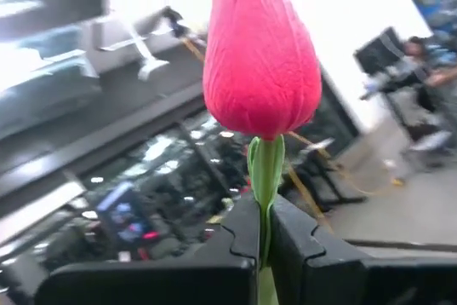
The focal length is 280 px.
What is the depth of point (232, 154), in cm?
412.3
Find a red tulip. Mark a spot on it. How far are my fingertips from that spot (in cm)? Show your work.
Where the fingertips would meet: pixel (265, 200), depth ≈ 10.9 cm
Red tulip: pixel (261, 67), depth ≈ 8.1 cm
Ahead = object depth − fingertip depth = 8.1 − 10.9 = -2.8 cm
Right of the fingertips ≈ -0.4 cm
Down from the fingertips ≈ -4.4 cm
Straight-line distance = √(ahead² + right² + down²) = √((-2.8)² + (-0.4)² + (-4.4)²) = 5.2 cm
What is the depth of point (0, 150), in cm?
270.5
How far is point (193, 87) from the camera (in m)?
3.992
